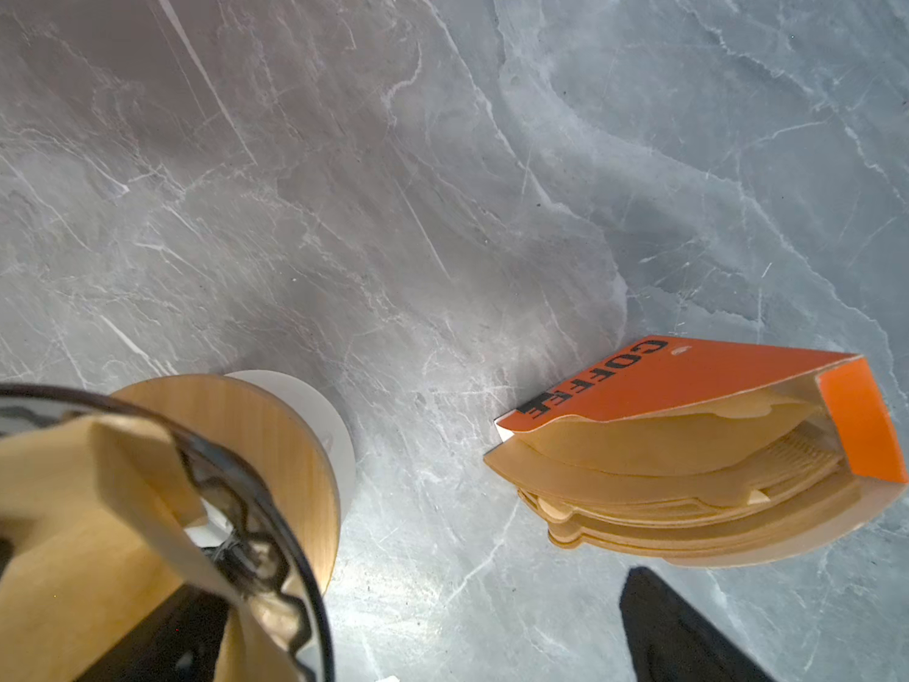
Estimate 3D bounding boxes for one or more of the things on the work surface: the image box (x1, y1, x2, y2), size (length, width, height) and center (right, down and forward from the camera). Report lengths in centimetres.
- orange coffee filter box: [485, 336, 908, 567]; [12.0, 8.0, 11.4]; [9.4, 5.2, 20.5] cm

